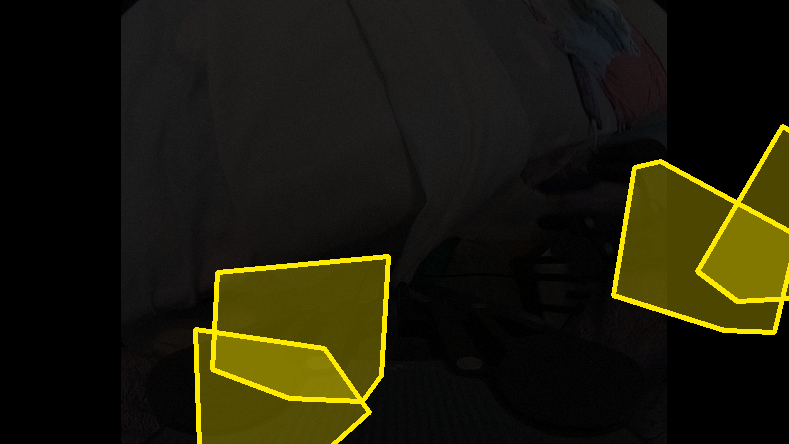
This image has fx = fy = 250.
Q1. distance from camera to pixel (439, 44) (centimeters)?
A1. 13.4 cm

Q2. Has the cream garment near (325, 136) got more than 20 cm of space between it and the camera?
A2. no

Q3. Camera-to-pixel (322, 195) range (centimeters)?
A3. 10.1 cm

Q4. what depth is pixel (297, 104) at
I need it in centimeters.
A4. 9.4 cm

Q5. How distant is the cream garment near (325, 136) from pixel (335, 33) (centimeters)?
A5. 6.3 cm

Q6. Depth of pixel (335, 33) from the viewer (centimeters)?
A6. 10.1 cm

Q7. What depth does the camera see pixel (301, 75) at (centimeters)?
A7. 9.4 cm

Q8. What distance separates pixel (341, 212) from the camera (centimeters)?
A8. 10.7 cm

